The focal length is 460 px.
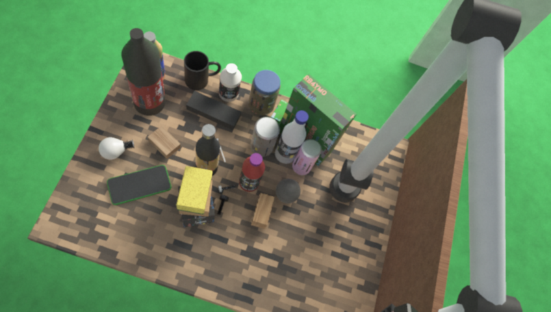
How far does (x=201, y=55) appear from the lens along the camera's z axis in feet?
4.28

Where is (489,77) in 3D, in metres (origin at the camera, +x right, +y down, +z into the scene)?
(0.302, -0.110, 0.652)

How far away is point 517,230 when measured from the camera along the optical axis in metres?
2.10

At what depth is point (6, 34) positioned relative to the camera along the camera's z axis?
2.09m

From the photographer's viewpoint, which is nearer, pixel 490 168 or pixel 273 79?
pixel 490 168

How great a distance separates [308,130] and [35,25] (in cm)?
159.8

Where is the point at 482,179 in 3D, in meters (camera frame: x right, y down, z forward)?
(0.300, 0.033, 0.670)

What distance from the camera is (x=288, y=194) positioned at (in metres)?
1.21

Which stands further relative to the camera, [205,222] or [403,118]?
[205,222]

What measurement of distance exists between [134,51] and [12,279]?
1.15 meters

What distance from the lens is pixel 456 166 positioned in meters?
1.00

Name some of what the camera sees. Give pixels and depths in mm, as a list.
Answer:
- ball (288,190): 1208 mm
- sponge (194,190): 1077 mm
- can (307,156): 1184 mm
- box (320,114): 1123 mm

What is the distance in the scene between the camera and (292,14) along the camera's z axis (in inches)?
94.06

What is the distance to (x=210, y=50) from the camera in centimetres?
222.7

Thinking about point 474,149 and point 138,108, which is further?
point 138,108

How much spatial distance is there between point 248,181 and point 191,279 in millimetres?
280

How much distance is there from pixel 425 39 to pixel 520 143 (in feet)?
2.30

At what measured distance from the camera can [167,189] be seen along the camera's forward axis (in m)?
1.22
